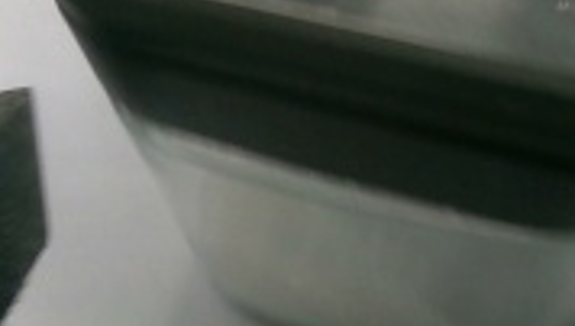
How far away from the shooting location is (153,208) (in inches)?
6.01

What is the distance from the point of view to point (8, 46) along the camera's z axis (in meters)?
0.179

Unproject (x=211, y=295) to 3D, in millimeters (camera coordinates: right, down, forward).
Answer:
(-15, 26, 142)

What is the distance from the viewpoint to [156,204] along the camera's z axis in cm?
15.3

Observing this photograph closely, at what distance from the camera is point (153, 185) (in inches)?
6.12

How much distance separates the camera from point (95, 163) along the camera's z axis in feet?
0.523

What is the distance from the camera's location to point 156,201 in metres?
0.153

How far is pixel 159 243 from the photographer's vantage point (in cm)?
14.9

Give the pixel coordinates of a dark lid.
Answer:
(421, 20)

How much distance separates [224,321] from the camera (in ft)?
0.457
